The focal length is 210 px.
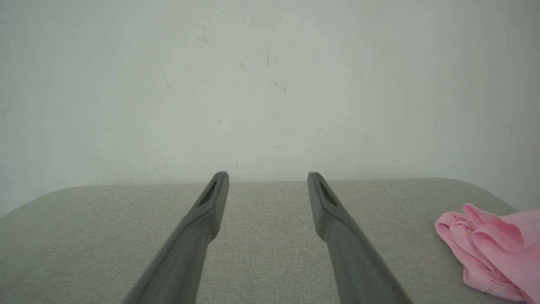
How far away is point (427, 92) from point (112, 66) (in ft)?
2.564

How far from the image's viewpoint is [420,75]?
45.9cm

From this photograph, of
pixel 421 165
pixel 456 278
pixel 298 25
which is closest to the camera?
pixel 456 278

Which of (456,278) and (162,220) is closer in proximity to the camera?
(456,278)

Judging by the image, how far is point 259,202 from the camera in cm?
39.2

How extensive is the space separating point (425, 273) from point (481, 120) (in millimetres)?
466

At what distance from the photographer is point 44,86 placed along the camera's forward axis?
0.568 meters

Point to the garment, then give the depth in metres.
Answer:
(494,253), 0.197 metres

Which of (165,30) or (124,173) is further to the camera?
(124,173)

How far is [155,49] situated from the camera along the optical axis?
1.638 feet

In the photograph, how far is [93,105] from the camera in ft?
1.891

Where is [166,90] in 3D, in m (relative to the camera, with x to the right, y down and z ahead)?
(-0.267, -0.156, 0.536)

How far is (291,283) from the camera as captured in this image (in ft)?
0.778

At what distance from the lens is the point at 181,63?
50.6cm

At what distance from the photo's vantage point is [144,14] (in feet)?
1.547

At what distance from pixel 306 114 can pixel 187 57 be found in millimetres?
322

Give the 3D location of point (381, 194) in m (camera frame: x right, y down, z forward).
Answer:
(0.216, 0.084, 0.395)

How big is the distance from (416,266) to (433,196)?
202mm
